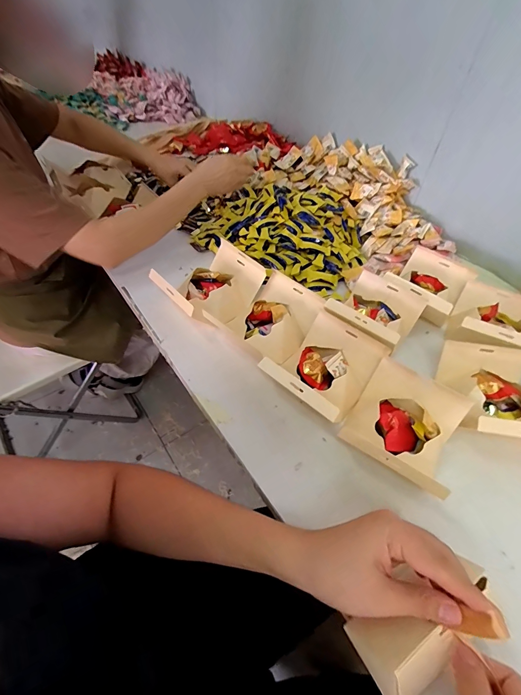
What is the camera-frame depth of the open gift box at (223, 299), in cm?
60.2
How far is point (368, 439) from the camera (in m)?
0.413
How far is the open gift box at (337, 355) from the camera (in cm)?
50.1
